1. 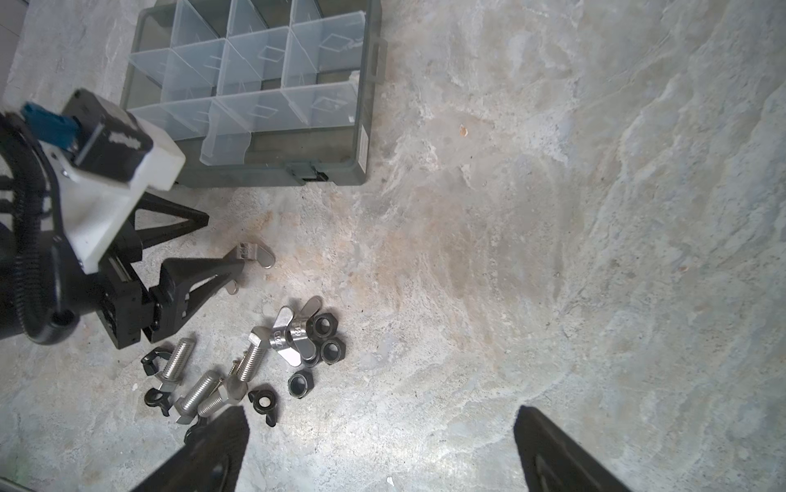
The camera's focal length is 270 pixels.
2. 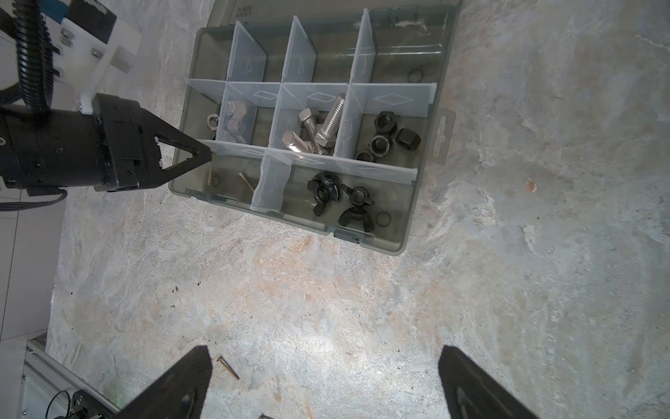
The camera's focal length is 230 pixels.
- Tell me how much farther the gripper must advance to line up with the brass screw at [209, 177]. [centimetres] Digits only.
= 27.8
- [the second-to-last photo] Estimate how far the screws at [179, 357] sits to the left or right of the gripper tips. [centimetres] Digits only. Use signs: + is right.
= -21.2
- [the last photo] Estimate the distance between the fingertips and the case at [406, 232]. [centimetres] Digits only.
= 13.5
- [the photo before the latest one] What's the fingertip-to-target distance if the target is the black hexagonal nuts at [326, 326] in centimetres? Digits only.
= 18.5
